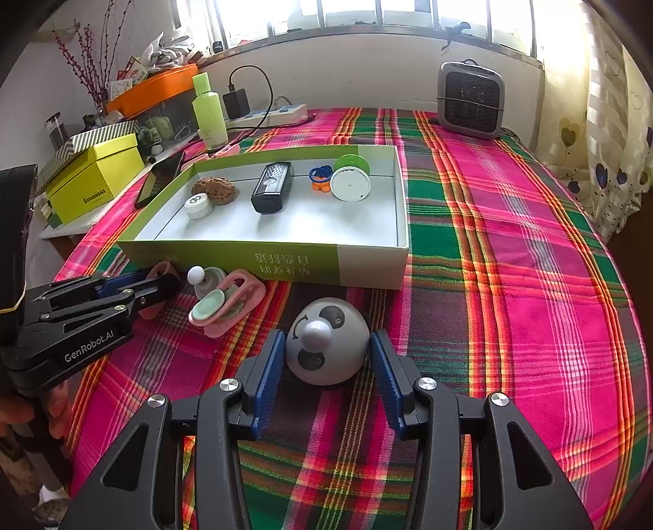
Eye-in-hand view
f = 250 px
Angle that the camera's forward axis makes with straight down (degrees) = 43
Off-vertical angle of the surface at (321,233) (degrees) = 88
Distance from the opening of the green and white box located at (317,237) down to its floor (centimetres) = 4
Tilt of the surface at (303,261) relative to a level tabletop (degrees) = 88
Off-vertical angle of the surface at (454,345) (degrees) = 90
